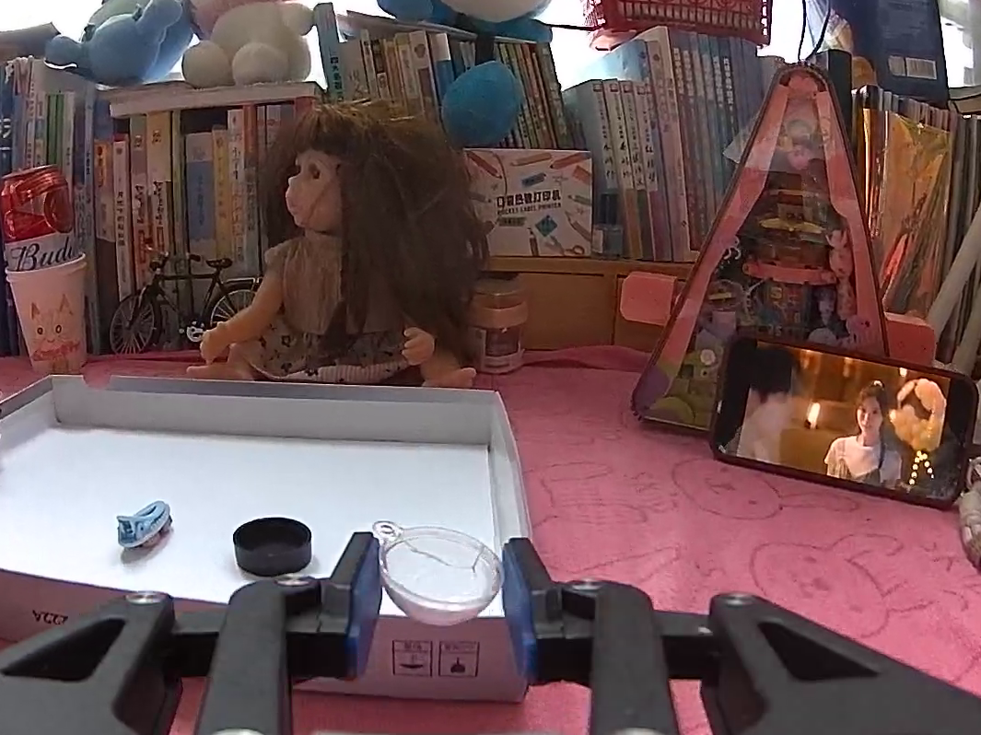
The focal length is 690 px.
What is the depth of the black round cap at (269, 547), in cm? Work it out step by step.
Physical size ≈ 3.2 cm
Endpoints: (234, 549), (311, 545)
Size in the image = √((311 − 234)² + (549 − 545)²) = 77 px
Distance from the camera = focal length × physical size ÷ size in the image = 690 × 3.2 ÷ 77 = 28.7 cm
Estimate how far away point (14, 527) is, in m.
0.283
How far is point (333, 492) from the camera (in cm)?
34.7
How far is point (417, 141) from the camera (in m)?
0.475
